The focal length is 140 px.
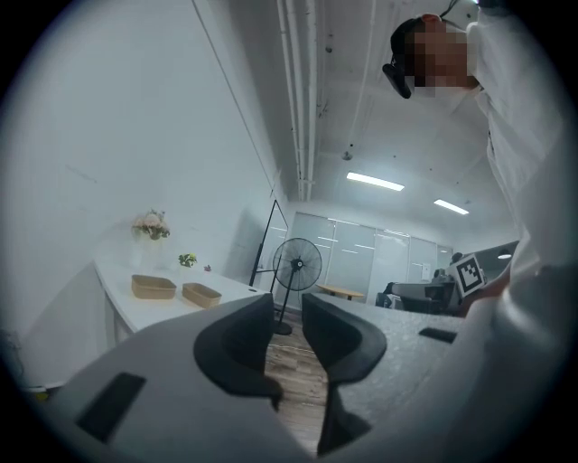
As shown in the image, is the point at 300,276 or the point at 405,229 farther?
the point at 405,229

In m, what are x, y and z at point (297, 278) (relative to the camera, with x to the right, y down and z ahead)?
(0.163, 0.815, 2.108)

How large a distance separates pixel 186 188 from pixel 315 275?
2062 mm

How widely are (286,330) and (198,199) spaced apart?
2.10 meters

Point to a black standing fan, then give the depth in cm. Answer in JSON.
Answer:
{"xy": [297, 265], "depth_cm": 205.4}

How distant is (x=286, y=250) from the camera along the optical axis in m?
2.15

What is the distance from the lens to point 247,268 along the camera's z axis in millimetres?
2047

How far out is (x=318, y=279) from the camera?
325.0 centimetres

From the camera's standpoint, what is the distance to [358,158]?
3.00 m

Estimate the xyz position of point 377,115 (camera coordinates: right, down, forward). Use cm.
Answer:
(175.3, -221.9, 190.2)

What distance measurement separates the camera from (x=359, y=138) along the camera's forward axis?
8.349 feet

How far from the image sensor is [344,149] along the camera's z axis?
2.94 metres

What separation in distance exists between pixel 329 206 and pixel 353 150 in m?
1.65

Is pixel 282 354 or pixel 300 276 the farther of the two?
pixel 300 276

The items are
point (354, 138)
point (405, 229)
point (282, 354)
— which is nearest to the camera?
point (282, 354)

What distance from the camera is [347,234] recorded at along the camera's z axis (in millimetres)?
3521

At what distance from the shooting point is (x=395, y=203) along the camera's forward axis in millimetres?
3489

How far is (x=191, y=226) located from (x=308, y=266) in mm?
1775
